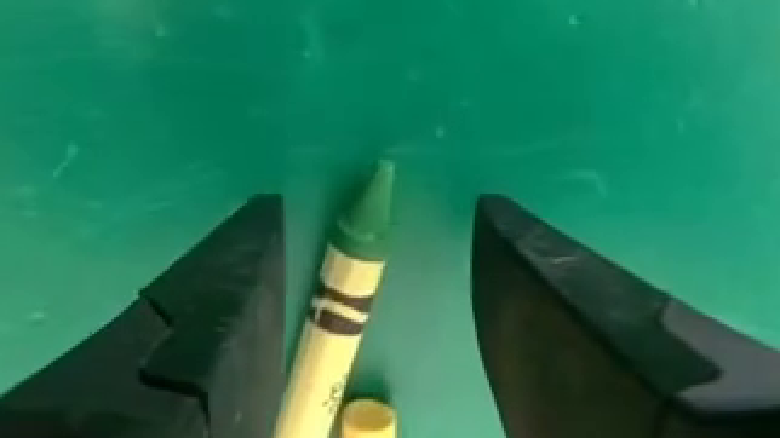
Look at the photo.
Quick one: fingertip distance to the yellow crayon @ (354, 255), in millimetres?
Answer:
Distance is 7 millimetres.
